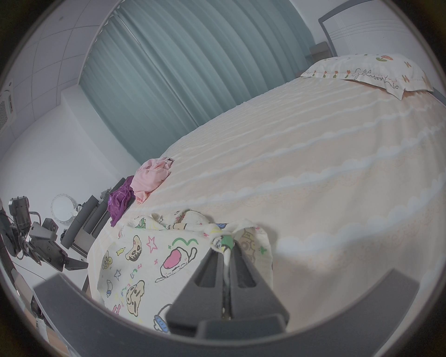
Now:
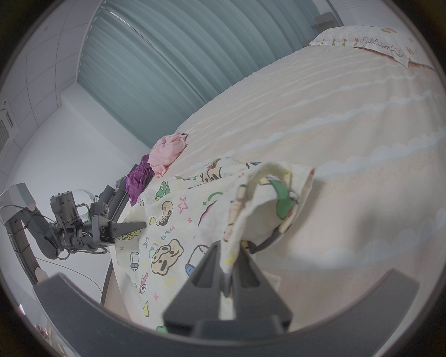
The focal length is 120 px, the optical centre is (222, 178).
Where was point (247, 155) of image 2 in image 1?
[215, 207]
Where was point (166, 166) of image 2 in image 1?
[147, 192]
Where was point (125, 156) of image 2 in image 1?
[113, 168]
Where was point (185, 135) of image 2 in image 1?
[171, 161]
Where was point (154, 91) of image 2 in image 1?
[149, 108]
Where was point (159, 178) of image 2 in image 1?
[139, 204]
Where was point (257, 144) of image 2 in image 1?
[227, 197]
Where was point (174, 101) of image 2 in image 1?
[167, 120]
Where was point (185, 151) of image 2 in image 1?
[167, 180]
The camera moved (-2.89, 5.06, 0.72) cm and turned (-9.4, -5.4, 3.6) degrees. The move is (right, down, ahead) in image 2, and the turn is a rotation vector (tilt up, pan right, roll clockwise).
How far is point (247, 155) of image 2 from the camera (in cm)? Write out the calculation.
In image 1: (215, 207)
Lens distortion: small
Corrected for the turn = (215, 207) rotated by (9.4, 5.4, -3.6) degrees = (228, 187)
Parallax in y = 187 - 155 = 32 px
Pixels from centre = 187 - 178 = 9 px
Depth = (focal length * move down - pixels from centre * move ahead) / parallax = (120 * 5.06 - 9 * 0.72) / 32 = (607.2 - 6.48) / 32 = 600.72 / 32 = 18.8 cm
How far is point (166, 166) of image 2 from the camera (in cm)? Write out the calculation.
In image 1: (147, 192)
Lens distortion: too large to triangulate
Estimated depth ~ 46.6 cm
